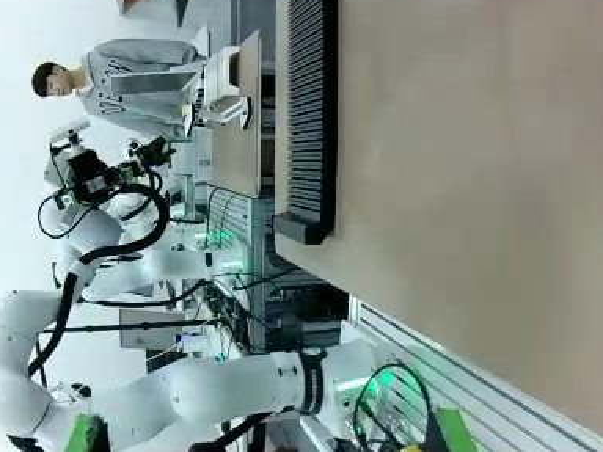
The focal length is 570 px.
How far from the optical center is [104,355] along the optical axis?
463.4 cm

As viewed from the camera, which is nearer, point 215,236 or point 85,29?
point 215,236

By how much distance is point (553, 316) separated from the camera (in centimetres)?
43.2

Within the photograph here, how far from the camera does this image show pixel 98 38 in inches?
172.96

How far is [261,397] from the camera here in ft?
3.234

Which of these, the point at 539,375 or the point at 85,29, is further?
the point at 85,29

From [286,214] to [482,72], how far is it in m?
0.547

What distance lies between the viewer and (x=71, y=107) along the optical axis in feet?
14.476

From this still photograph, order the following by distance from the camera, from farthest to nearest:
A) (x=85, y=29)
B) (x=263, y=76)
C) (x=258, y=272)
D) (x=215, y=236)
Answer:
(x=85, y=29), (x=215, y=236), (x=258, y=272), (x=263, y=76)

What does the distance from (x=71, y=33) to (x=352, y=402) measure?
435.4 centimetres

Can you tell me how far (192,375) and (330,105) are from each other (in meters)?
0.504

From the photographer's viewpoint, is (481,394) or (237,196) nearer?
(481,394)

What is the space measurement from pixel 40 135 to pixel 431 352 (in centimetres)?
433.9

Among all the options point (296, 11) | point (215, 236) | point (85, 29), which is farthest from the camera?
point (85, 29)

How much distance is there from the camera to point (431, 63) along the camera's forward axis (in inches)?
23.66

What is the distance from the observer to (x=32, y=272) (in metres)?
4.550

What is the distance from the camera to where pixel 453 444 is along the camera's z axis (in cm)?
11.4

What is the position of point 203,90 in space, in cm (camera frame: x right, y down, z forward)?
(-46.0, -65.4, 263.8)

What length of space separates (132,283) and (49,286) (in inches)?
115.29

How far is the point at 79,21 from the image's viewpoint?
434.6 cm

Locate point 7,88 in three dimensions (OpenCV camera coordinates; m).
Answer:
(-2.440, -1.196, 4.233)

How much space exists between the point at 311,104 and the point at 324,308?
1.947 meters

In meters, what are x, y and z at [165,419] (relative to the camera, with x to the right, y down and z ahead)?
(-0.236, 0.341, 0.939)
